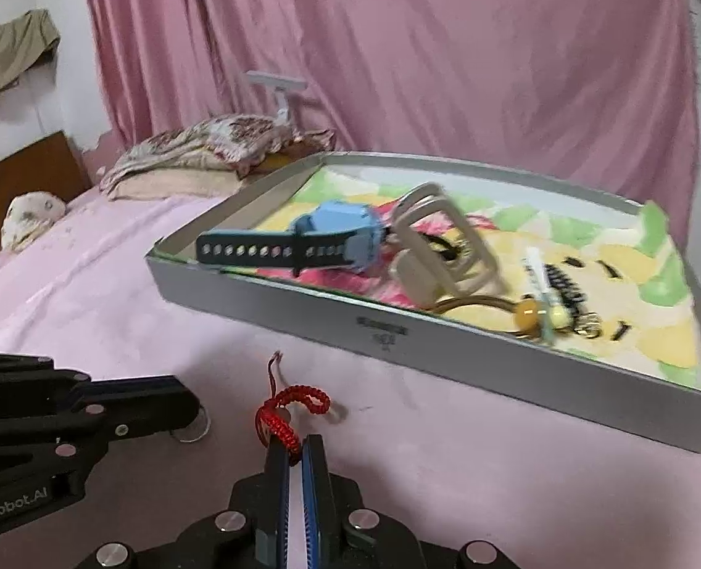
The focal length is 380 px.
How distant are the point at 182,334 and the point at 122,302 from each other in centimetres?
8.2

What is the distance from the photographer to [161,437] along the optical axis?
0.146 meters

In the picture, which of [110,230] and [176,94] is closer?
[110,230]

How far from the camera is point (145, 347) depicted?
20.1 cm

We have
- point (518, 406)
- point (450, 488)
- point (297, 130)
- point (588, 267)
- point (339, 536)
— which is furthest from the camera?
point (297, 130)

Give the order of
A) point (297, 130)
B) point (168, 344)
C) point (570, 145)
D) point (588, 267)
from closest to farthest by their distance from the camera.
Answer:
point (168, 344) → point (588, 267) → point (570, 145) → point (297, 130)

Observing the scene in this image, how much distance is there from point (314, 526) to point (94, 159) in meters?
2.680

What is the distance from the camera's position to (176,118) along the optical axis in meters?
1.500

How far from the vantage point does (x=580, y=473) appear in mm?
119

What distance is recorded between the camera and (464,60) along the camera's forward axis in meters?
0.979

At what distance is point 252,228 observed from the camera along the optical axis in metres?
0.318

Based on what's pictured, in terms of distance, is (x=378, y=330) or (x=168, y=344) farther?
(x=168, y=344)

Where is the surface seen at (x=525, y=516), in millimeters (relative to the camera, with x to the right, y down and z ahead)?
(67, 79, 108)

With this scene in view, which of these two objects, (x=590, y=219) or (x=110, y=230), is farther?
(x=110, y=230)

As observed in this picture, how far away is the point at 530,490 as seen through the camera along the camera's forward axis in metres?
0.117

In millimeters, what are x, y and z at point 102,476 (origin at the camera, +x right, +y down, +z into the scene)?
(-109, 83, 126)

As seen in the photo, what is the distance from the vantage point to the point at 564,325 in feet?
0.555

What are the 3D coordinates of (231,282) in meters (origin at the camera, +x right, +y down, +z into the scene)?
(-0.061, -0.002, 0.191)

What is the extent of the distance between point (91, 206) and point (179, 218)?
126.8 centimetres

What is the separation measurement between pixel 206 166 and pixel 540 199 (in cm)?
96.3

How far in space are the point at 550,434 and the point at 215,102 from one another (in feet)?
5.076

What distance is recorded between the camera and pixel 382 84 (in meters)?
1.121

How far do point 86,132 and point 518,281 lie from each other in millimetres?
2621
